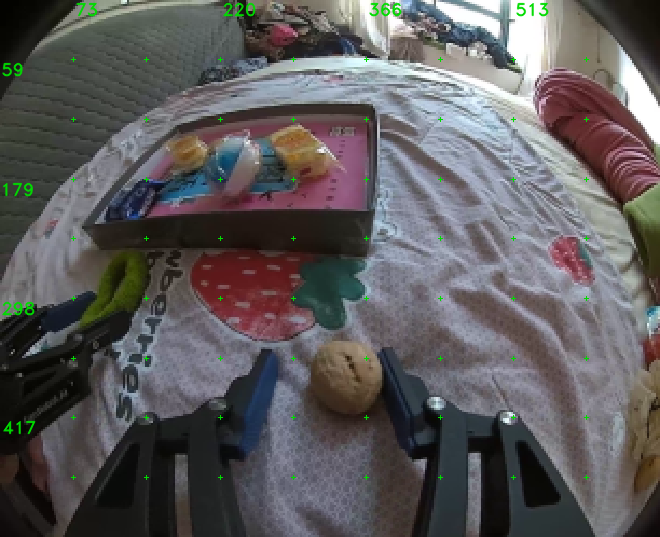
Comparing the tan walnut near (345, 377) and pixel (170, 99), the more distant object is pixel (170, 99).
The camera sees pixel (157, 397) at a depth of 10.4 cm.
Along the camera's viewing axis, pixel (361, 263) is 15.5 cm out.
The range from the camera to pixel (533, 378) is 9.9 cm.
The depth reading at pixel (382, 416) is 9.9 cm.
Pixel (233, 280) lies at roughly 15.2 cm from the camera.
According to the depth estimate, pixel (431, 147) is 23.6 cm from the camera.
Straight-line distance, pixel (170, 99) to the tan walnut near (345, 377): 93.1 cm.
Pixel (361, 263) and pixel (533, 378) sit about 12.6 cm from each other.
